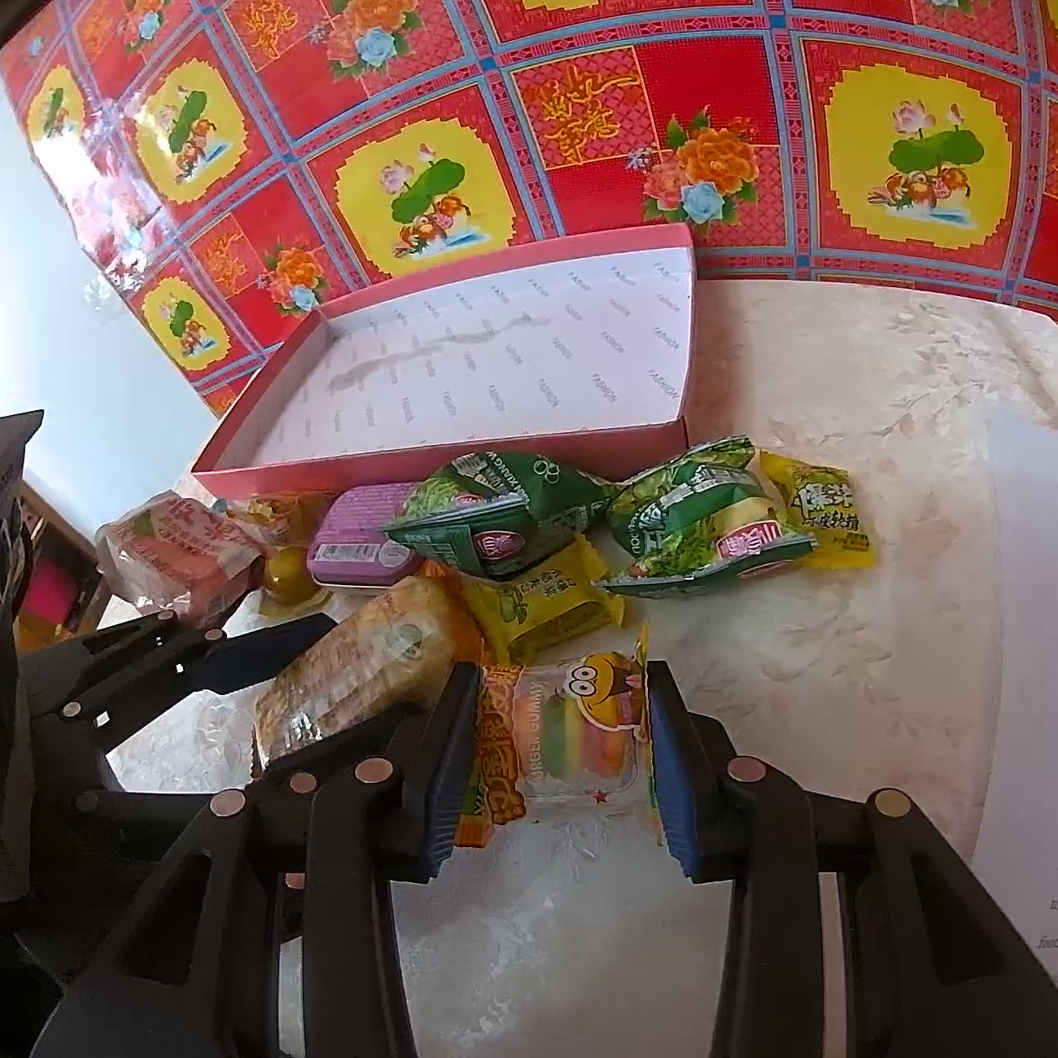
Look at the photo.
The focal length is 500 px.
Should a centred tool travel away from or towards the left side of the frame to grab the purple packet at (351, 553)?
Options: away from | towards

towards

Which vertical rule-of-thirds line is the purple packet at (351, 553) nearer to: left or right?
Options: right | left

left

